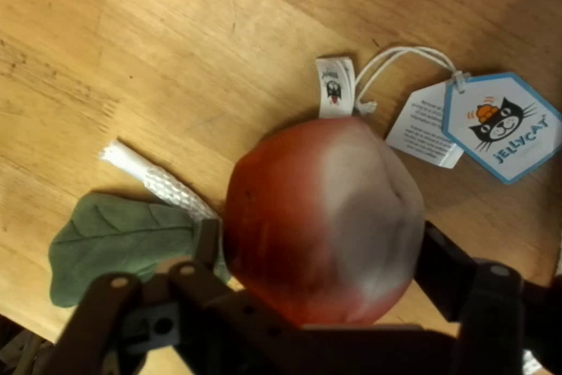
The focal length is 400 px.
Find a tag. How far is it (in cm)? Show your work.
Pixel: (505, 124)
Opposite edges: (464, 89), (544, 160)
Span in the image = sqrt((544 - 464)**2 + (160 - 89)**2) = 107 px
Real span ~ 4.4 cm
Distance from the camera = focal length * real span / span in the image = 400 * 4.4 / 107 = 16.4 cm
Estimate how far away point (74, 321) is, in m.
0.095
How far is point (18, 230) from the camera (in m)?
0.264
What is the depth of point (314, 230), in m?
0.137
